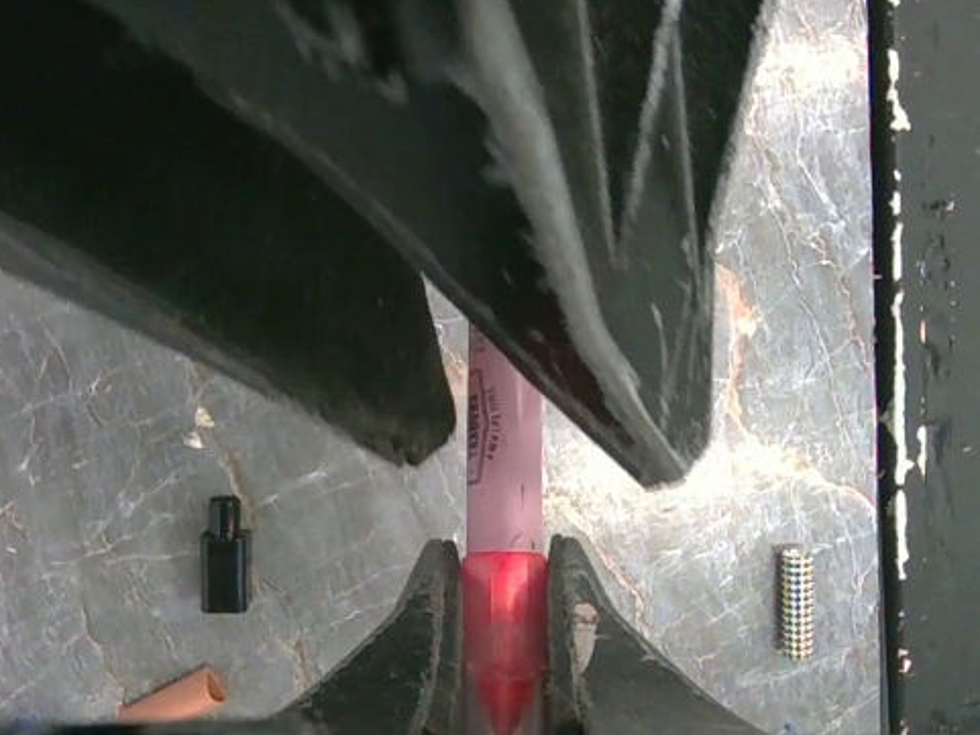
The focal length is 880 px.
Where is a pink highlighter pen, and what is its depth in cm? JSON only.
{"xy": [504, 571], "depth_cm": 12.2}
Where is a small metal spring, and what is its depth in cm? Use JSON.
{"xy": [791, 556], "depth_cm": 28.6}
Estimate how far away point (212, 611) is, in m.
0.255
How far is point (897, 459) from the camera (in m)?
0.288
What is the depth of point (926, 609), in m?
0.297
